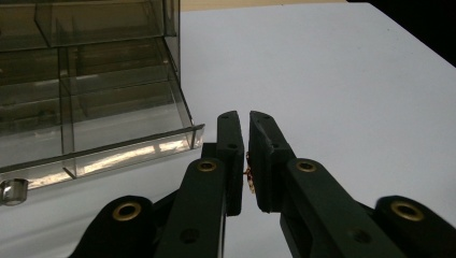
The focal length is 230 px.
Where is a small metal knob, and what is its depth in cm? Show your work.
Location: (12, 190)
Edge pixels: (14, 178), (14, 204)
Size in pixels = 204 - 178 = 26 px
Real size ≈ 1.2 cm
Depth = focal length · real size / size in pixels = 230 · 1.2 / 26 = 10.6 cm
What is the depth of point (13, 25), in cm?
12.6
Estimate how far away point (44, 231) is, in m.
0.146
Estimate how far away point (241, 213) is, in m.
0.171
